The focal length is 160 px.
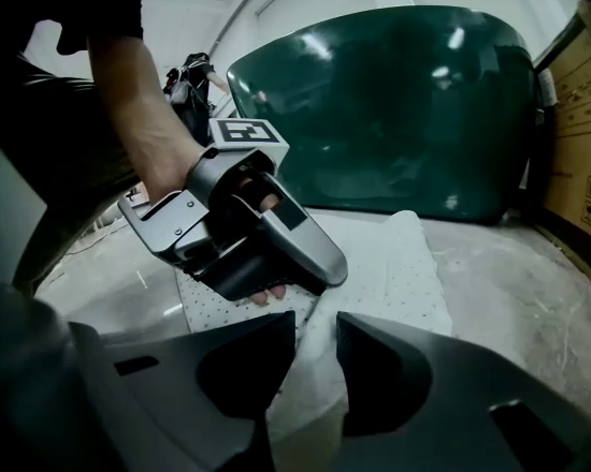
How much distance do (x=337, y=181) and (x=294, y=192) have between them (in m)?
0.183

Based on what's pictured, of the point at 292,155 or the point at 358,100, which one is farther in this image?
the point at 292,155

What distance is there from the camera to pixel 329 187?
1.594 ft

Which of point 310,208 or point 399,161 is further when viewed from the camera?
point 310,208

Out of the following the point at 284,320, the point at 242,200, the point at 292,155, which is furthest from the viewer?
the point at 292,155

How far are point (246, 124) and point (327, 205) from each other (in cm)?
41.5

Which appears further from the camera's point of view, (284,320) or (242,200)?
(242,200)

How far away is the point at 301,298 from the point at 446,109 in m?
0.461

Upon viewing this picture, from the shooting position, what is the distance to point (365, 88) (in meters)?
0.280

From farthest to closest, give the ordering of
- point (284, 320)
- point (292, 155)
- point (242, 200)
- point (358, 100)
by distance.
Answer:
1. point (292, 155)
2. point (358, 100)
3. point (242, 200)
4. point (284, 320)

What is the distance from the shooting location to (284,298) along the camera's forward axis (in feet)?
0.647

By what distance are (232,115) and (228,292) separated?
4.723 feet

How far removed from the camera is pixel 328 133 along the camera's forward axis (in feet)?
1.316

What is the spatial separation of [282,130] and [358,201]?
340mm

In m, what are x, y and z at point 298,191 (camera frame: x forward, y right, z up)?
(0.576, 0.008, 0.161)

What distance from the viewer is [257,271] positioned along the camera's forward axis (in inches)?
5.27

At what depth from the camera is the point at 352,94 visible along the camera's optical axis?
1.003 feet

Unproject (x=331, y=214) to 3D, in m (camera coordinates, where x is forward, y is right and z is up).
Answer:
(0.498, 0.112, 0.070)

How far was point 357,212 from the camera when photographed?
1.512 ft

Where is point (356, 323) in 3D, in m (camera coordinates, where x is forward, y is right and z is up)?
(0.076, 0.031, -0.047)

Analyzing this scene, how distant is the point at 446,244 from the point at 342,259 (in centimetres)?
26.4

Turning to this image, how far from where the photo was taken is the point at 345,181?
1.454 ft

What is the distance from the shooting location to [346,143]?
385 mm
